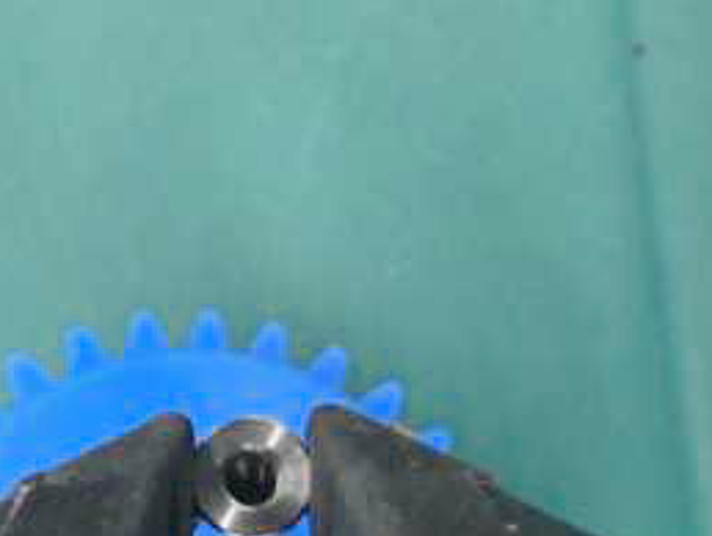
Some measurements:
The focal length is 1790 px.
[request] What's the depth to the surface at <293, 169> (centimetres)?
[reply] 27.7 centimetres
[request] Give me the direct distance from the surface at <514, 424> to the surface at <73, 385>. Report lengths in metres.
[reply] 0.068 metres
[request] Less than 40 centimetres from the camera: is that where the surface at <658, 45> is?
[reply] yep
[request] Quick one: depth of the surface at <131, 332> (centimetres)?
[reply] 25.1 centimetres
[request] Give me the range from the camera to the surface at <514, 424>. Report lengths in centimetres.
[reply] 26.8 centimetres
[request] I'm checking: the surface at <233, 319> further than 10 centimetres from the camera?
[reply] yep
